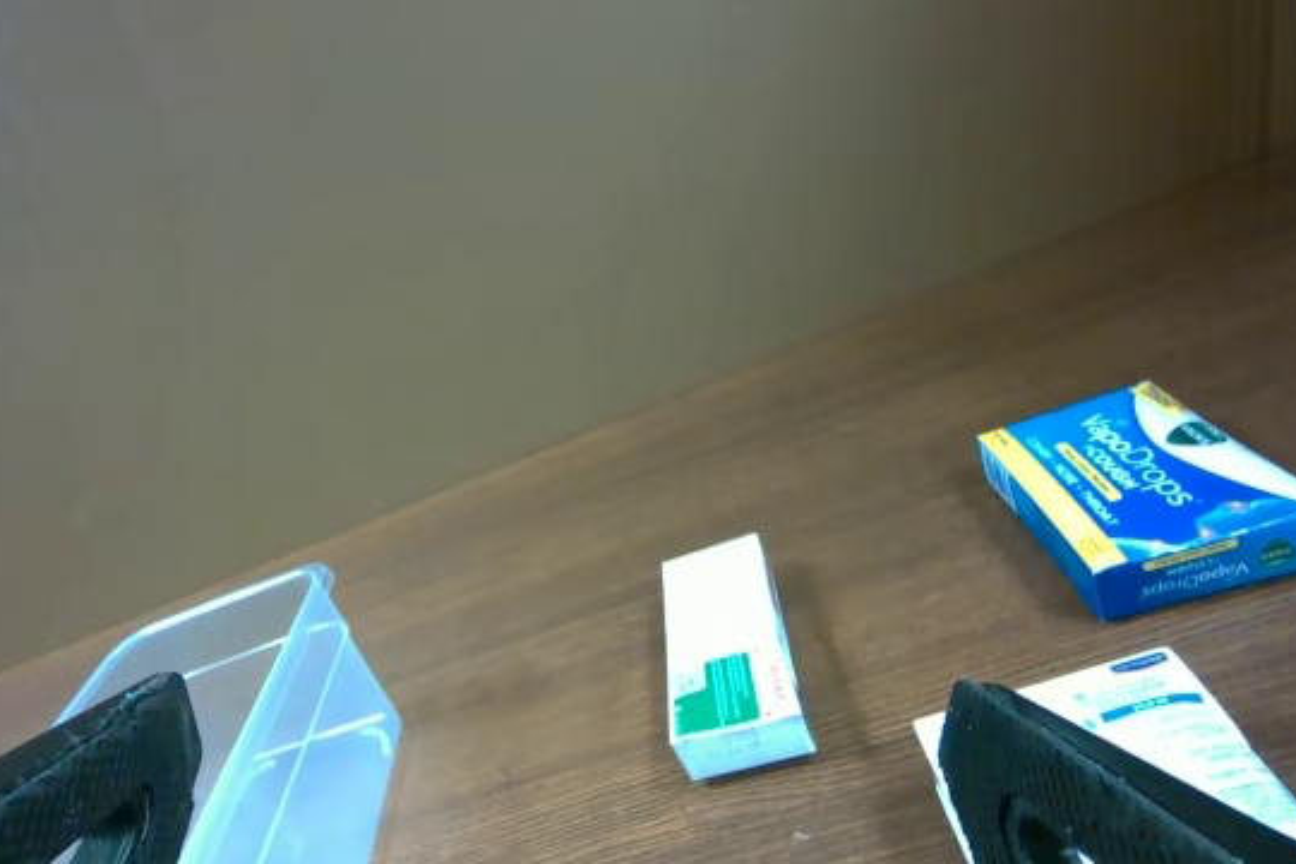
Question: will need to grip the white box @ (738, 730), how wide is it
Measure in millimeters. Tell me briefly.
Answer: Width-wise, the white box @ (738, 730) comes in at 51 millimetres.

